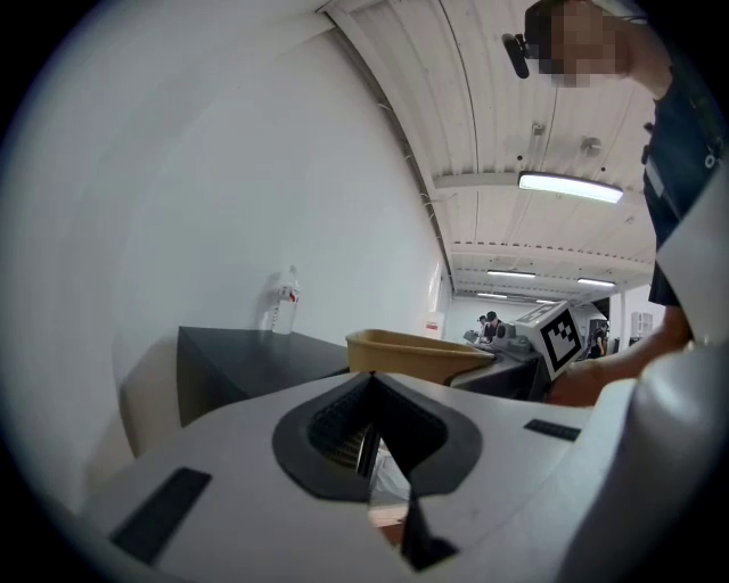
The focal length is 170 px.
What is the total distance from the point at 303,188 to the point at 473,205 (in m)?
2.56

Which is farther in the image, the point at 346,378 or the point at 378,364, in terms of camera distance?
the point at 378,364

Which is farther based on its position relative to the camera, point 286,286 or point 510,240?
point 510,240

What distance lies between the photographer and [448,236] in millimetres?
2998

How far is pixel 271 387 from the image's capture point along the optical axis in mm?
180

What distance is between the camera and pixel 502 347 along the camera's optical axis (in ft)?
0.59

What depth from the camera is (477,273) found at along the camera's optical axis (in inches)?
154.27

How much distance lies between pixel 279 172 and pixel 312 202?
0.584 ft

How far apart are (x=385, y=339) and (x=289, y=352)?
22.3 centimetres

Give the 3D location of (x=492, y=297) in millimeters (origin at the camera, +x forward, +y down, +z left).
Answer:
(4141, 243, -3448)

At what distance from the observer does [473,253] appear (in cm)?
328.0

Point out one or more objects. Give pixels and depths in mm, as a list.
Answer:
- container (409,354): 157 mm

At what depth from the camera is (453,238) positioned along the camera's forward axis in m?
3.26

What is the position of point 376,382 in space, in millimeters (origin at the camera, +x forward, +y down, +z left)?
(96, 56, -5)

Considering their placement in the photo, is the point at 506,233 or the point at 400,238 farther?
the point at 506,233

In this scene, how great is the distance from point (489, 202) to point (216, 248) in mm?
2917

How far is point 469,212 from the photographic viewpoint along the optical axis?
7.702ft

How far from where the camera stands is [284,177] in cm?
50.4
